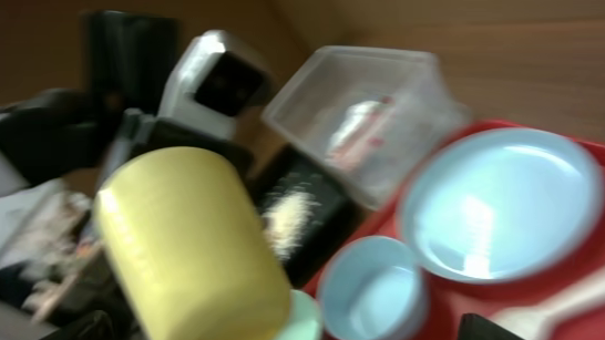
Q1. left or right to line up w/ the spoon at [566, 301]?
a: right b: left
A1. a

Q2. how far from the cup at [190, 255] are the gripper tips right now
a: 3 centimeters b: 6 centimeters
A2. b

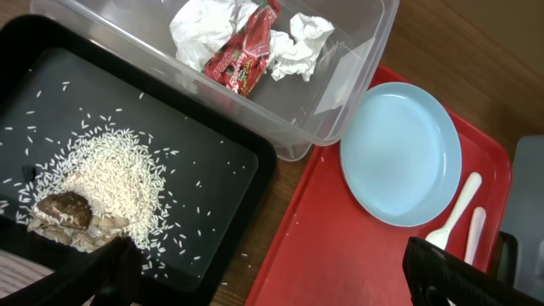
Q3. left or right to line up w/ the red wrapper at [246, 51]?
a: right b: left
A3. b

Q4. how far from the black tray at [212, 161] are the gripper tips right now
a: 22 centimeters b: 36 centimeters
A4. a

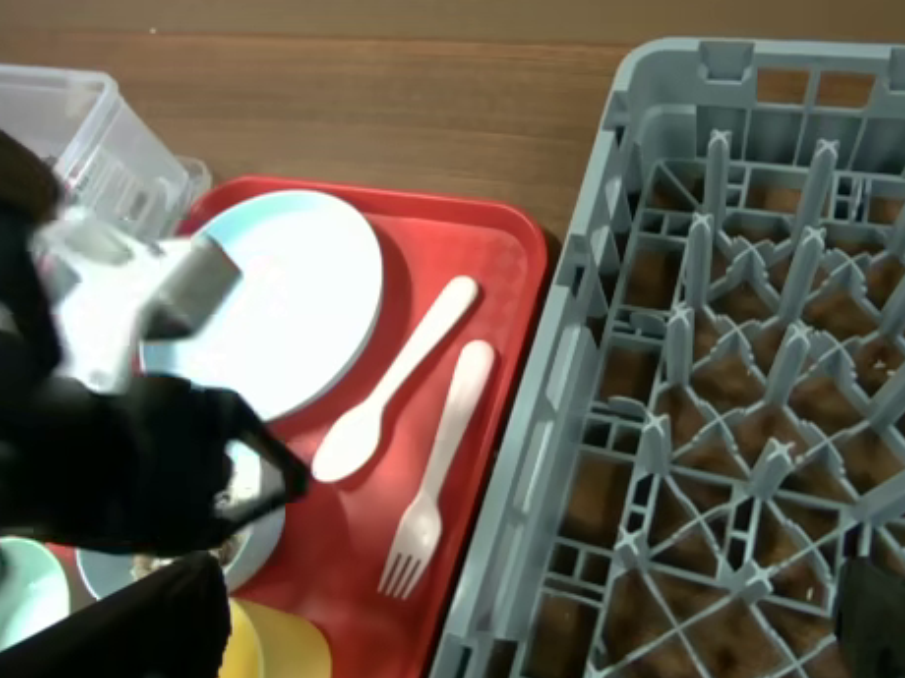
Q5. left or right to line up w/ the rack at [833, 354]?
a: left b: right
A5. b

